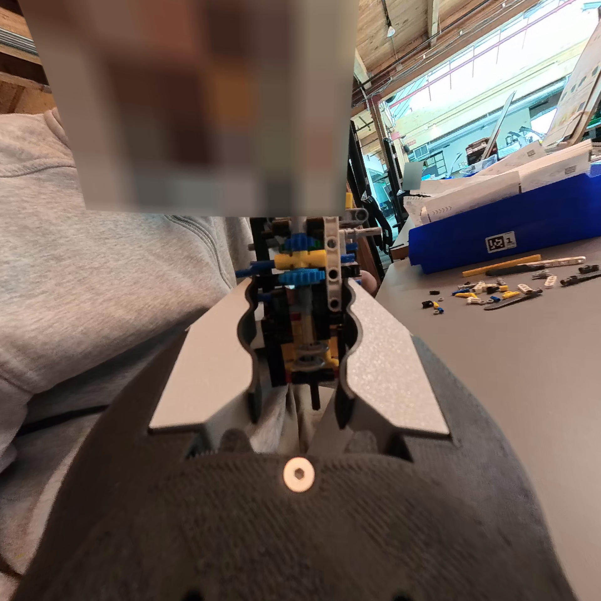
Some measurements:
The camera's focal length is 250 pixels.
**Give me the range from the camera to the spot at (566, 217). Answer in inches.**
15.6 inches

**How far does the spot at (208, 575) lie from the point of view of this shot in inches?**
1.5 inches

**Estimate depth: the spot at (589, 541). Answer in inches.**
4.4 inches

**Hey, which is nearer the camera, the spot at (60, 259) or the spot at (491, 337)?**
The spot at (60, 259)

